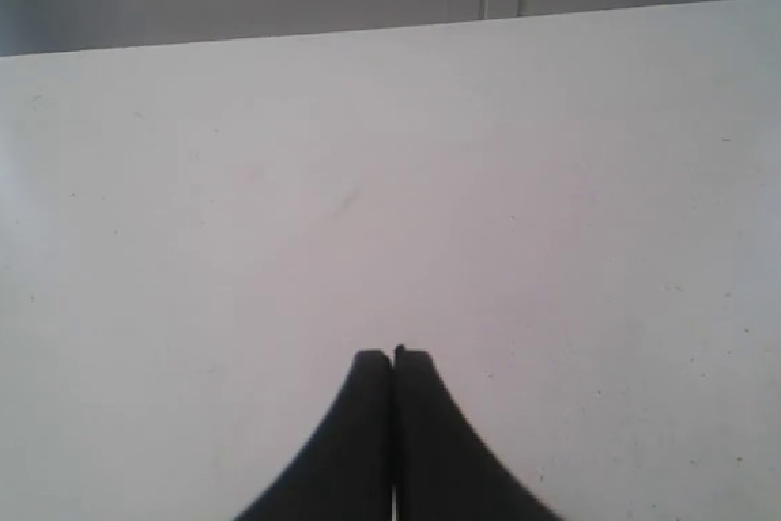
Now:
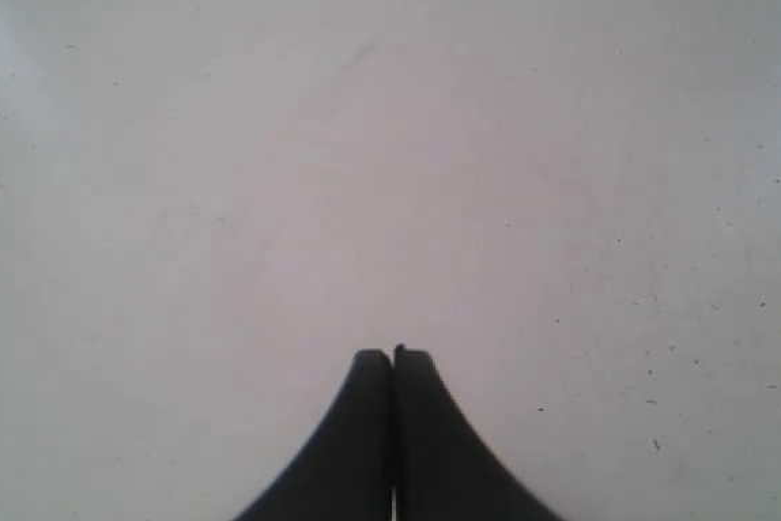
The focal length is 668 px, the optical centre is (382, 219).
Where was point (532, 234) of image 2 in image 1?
[512, 389]
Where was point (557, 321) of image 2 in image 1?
[538, 483]
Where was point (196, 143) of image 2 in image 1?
[189, 293]
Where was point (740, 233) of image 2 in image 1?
[711, 388]
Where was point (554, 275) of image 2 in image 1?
[535, 433]
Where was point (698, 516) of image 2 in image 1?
out of view
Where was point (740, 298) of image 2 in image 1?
[714, 457]
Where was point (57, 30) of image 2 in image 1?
[60, 179]
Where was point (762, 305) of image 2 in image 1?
[736, 464]
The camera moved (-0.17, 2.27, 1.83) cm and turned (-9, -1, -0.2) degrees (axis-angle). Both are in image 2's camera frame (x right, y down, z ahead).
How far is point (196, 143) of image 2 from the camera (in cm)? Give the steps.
Match in image 1: (189, 293)
Lens distortion: small
Without the rotation = (189, 293) rotated by (9, 1, 0.2) degrees = (202, 187)
Disparity in y = 187 - 143 = 44 px
Pixels from centre = 187 - 219 = -32 px
Depth = (focal length × move down - pixels from centre × move ahead) / disparity = (668 × 2.27 - (-32) × 1.83) / 44 = (1516.36 - (-58.56)) / 44 = 1574.92 / 44 = 35.8 cm
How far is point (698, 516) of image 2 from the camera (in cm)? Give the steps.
Match in image 1: out of view, so can't triangulate
Estimated depth ≈ 21.6 cm
